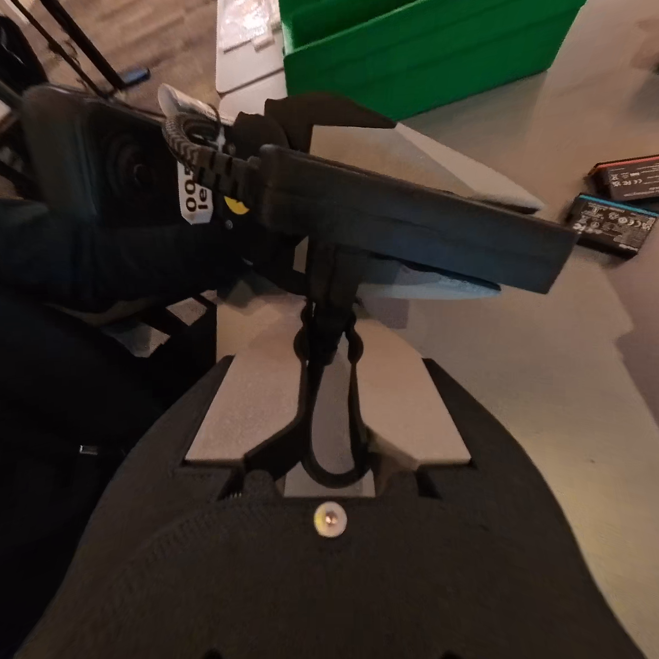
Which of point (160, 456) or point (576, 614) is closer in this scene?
point (576, 614)

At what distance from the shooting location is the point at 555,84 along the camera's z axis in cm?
29.2

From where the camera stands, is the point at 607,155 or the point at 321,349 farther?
the point at 607,155

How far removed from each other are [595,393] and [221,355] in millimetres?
317

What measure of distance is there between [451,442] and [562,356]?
0.207 meters

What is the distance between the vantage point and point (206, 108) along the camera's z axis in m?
0.146

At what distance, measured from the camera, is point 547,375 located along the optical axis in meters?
0.210

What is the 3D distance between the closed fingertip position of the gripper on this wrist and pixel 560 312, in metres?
0.198

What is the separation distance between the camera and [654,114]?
0.254 m

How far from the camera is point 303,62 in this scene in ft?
0.855

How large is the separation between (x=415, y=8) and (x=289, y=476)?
41.0cm

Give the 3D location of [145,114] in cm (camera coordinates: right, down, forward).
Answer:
(-124.8, -146.2, 187.7)

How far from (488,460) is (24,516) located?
335mm

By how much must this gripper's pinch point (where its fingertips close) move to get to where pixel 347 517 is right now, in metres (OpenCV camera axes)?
(0.004, 0.048, -0.103)

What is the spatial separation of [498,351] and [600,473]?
98 millimetres

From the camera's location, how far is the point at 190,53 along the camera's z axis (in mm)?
2039

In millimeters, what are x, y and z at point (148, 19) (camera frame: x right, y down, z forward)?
(-1591, -2723, 2425)

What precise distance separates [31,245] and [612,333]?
20.30 inches

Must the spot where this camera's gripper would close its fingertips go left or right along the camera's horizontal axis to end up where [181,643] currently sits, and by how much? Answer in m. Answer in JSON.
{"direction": "left", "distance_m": 0.019}

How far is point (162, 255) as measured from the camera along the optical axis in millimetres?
289

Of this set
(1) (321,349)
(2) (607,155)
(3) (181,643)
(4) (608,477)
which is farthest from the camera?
(2) (607,155)

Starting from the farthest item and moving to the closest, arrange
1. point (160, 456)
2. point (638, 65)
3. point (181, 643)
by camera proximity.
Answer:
point (638, 65), point (160, 456), point (181, 643)

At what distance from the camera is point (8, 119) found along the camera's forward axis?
47.2 cm

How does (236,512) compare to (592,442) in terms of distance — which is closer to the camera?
(236,512)

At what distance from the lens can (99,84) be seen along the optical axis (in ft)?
7.336

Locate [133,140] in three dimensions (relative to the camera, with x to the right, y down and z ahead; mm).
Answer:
(-77, -74, 109)

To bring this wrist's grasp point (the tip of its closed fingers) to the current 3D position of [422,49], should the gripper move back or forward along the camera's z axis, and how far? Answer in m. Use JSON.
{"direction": "forward", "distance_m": 0.112}
